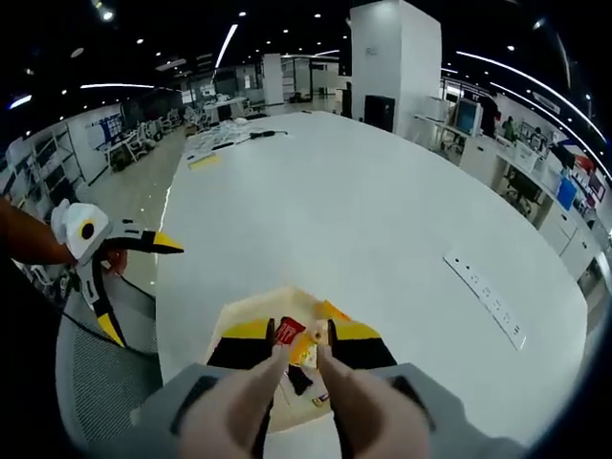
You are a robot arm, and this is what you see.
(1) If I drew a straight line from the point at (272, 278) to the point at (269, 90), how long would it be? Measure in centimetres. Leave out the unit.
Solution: 665.3
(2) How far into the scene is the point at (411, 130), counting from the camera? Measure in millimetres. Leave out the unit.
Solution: 2333
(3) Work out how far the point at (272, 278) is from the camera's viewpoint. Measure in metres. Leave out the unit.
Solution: 0.342
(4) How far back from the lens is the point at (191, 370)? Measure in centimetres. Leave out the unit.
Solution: 5.1
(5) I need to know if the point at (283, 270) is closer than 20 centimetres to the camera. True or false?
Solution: false
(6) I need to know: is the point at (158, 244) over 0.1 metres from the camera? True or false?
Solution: true
